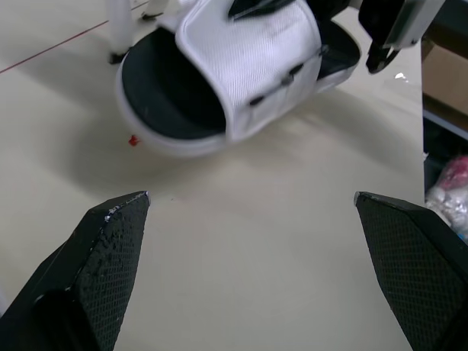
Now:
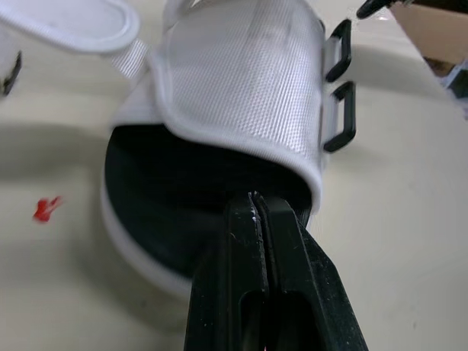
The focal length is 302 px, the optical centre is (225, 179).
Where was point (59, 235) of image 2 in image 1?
[130, 159]
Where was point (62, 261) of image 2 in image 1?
[128, 171]
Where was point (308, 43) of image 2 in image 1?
[289, 97]
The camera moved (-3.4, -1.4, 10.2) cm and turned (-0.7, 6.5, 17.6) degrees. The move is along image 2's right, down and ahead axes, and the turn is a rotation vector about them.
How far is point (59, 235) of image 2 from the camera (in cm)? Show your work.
In image 1: (130, 159)
Lens distortion: small
Corrected for the turn = (130, 159) rotated by (0.7, -6.5, -17.6) degrees = (89, 191)
Parallax in y = 191 - 235 = -44 px
Pixels from centre = 191 - 179 = 12 px
Depth = (focal length * move down - pixels from centre * move ahead) / parallax = (302 * (-1.4) - 12 * 10.2) / (-44) = (-422.8 - 122.4) / (-44) = -545.2 / (-44) = 12.4 cm
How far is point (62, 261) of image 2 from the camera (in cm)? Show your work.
In image 1: (128, 171)
Lens distortion: small
Corrected for the turn = (128, 171) rotated by (0.7, -6.5, -17.6) degrees = (91, 203)
Parallax in y = 203 - 261 = -58 px
Pixels from centre = 203 - 179 = 24 px
Depth = (focal length * move down - pixels from centre * move ahead) / parallax = (302 * (-1.4) - 24 * 10.2) / (-58) = (-422.8 - 244.8) / (-58) = -667.6 / (-58) = 11.5 cm
